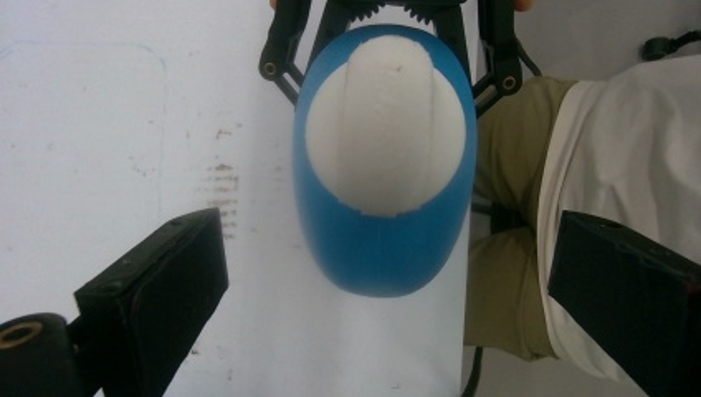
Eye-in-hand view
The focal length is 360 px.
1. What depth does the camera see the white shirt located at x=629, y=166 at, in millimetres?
~371 millimetres.
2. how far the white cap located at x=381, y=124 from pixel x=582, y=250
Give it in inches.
~2.2 inches.
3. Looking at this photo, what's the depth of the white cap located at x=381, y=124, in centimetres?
~8.3 centimetres.
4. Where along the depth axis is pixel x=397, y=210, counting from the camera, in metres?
~0.093 metres.
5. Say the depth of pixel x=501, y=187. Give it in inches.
~19.6 inches.
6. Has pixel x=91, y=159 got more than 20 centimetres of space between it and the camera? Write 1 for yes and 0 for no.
1
